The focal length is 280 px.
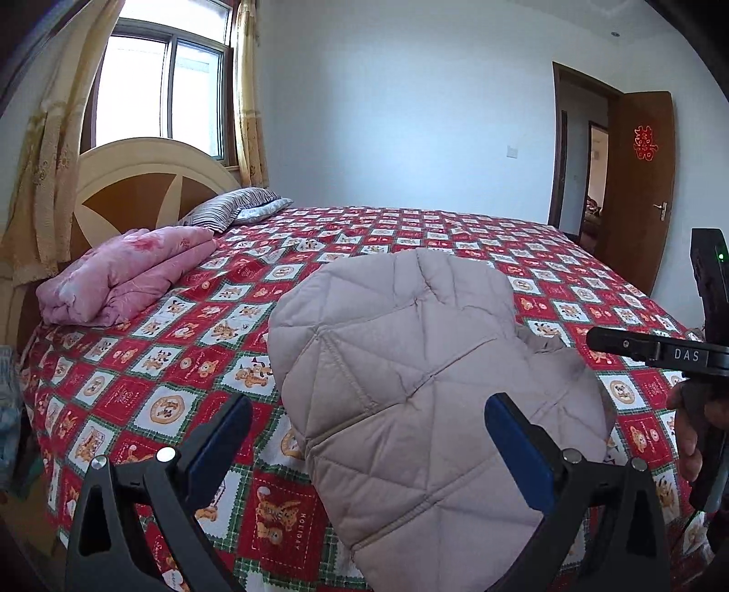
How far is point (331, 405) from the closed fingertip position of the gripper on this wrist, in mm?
66

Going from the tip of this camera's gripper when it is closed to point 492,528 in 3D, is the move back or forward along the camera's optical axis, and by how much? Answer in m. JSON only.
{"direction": "back", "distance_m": 0.021}

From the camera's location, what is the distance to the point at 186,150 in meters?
1.067

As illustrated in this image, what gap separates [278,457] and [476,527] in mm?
201

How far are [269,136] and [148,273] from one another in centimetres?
216.6

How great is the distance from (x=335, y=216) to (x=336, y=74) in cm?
163.1

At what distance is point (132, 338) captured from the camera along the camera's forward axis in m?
0.408

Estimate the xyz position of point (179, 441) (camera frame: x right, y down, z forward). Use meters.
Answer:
(-0.213, 0.145, 0.241)

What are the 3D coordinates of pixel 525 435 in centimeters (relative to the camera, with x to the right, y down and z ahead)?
(5.4, 4.1, 7.8)

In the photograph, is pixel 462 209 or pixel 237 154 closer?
pixel 237 154

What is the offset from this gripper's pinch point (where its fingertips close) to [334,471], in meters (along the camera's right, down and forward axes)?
(-0.022, 0.072, 0.037)

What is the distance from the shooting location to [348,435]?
6.79 inches

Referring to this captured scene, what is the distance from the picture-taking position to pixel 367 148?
207.1 cm

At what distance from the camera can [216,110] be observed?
4.533ft

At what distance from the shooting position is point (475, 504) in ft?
0.400

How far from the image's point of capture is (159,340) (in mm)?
411

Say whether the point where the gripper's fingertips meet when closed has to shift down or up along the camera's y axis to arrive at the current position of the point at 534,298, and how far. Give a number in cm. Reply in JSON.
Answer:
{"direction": "up", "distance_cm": 6.6}

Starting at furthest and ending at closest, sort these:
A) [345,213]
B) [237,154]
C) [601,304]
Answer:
[237,154] → [345,213] → [601,304]

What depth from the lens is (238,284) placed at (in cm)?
62.3

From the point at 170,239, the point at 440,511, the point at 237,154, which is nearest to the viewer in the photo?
the point at 440,511

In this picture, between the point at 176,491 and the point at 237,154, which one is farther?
the point at 237,154

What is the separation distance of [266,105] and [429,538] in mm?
2836

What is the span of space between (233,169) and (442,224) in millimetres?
1460

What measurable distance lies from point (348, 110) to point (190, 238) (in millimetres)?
1929

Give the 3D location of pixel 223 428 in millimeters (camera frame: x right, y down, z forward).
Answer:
(-51, 41, 84)

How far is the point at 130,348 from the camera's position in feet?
1.247
